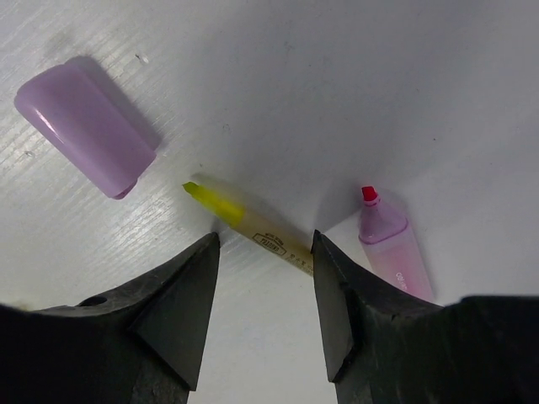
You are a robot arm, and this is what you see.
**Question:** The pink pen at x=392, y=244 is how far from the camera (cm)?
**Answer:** 14.8 centimetres

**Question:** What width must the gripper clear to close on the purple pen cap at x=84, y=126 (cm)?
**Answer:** 2.2 centimetres

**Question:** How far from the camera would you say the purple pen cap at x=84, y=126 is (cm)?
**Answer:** 10.1 centimetres

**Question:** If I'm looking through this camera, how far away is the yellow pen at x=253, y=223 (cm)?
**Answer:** 14.2 centimetres

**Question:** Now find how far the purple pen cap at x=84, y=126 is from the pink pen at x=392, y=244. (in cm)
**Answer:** 12.8 centimetres

